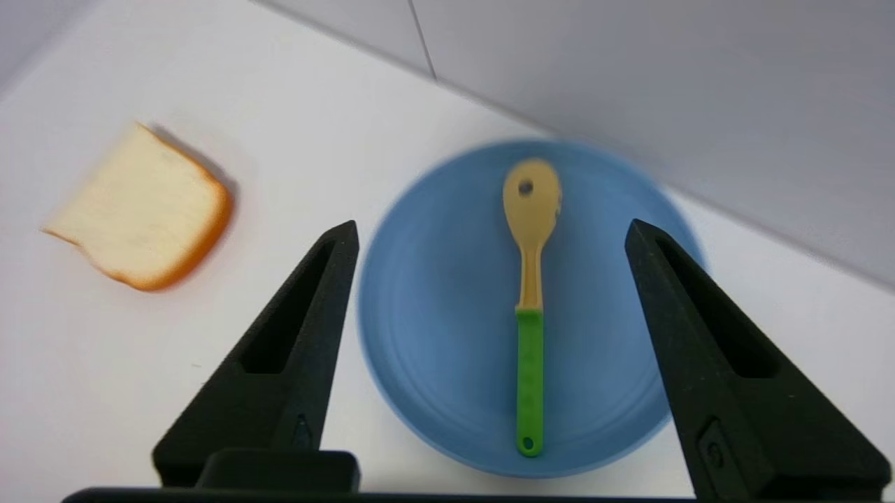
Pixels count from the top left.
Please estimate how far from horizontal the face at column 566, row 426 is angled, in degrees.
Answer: 3 degrees
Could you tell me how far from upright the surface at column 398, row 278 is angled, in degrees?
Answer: 70 degrees
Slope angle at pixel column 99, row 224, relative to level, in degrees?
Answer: 1 degree
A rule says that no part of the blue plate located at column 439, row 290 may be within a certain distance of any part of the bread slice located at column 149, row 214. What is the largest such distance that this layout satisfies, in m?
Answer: 0.13 meters
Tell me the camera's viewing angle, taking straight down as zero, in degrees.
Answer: 25 degrees
